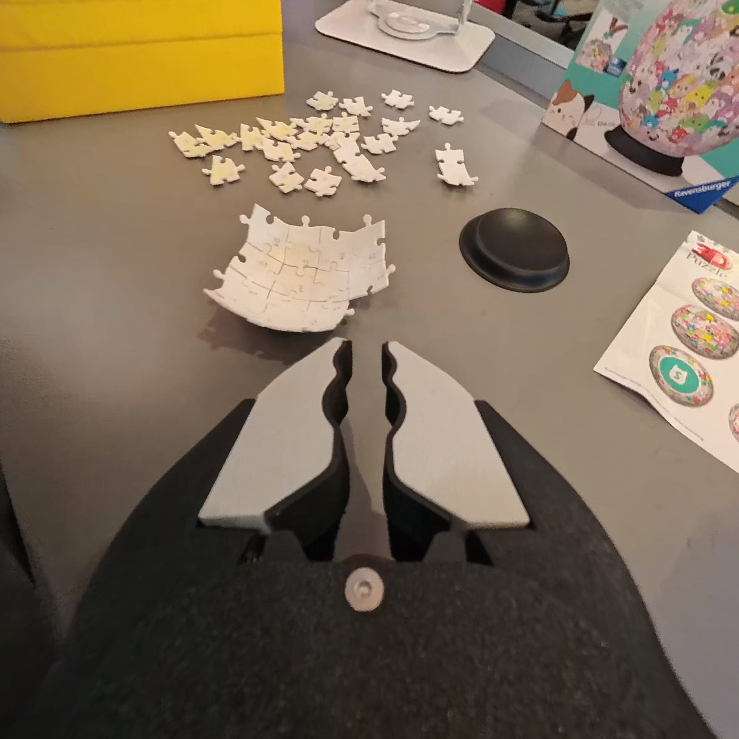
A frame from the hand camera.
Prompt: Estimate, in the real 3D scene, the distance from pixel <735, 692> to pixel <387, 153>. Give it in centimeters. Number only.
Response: 42.6

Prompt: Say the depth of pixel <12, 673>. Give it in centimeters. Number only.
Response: 12.5

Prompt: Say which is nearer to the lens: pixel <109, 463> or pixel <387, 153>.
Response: pixel <109, 463>

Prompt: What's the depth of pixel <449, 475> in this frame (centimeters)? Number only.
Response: 7.2

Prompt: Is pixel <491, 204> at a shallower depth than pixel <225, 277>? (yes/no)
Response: no

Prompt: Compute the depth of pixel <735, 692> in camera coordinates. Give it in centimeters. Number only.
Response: 14.3

